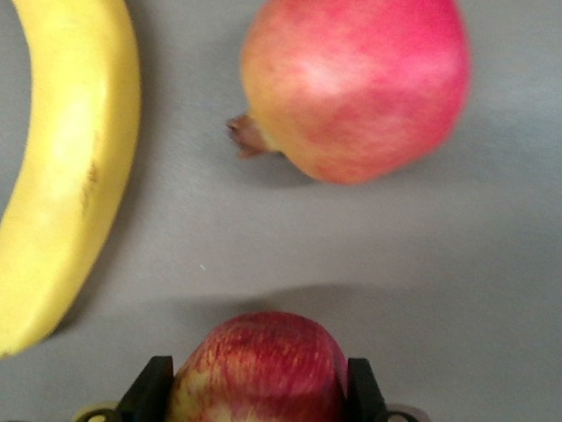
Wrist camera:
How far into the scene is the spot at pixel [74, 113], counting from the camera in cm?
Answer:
16.2 cm
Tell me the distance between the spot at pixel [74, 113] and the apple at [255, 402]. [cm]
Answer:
12.1 cm
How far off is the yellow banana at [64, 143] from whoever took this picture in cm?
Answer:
16.3 cm
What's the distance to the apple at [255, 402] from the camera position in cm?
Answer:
12.2 cm
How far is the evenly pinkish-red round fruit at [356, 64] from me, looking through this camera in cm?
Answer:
12.2 cm
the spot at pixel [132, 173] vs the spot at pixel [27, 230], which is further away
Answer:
The spot at pixel [132, 173]
